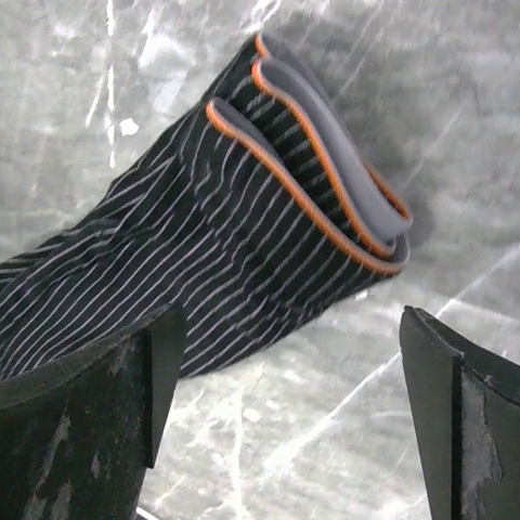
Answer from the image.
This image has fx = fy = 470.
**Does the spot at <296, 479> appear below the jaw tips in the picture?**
Yes

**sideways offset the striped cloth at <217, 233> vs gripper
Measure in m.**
Left: 0.029m

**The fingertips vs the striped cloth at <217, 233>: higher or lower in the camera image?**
Lower

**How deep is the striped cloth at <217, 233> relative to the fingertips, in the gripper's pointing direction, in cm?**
3.8cm

